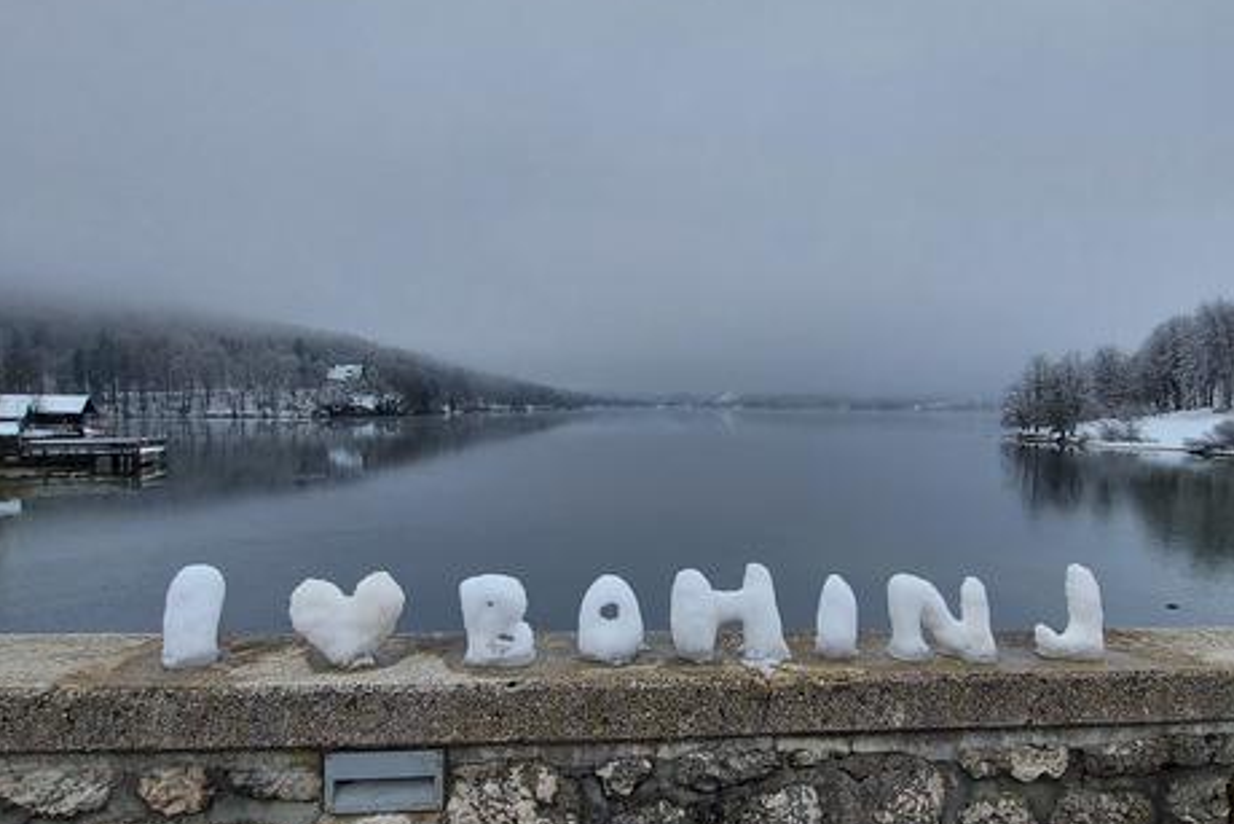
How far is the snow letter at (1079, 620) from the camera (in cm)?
225.2
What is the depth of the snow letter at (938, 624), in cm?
224.8
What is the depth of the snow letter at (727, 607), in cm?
216.2
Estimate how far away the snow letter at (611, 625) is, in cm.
216.7
